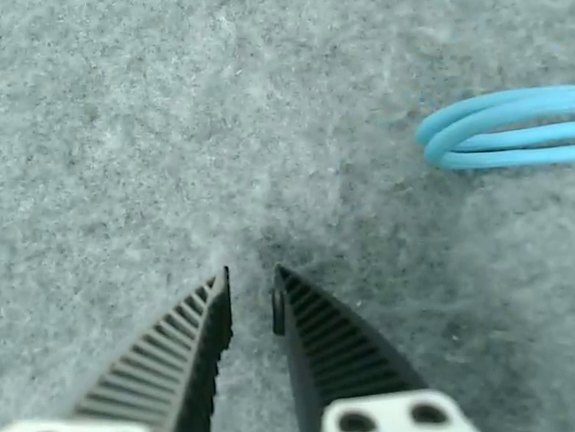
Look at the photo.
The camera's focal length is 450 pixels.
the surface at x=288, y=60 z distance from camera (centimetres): 17.6
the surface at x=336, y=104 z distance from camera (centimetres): 16.9
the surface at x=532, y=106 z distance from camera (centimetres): 12.7
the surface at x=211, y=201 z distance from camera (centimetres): 16.4
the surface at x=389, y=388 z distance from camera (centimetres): 8.5
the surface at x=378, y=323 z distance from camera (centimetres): 14.6
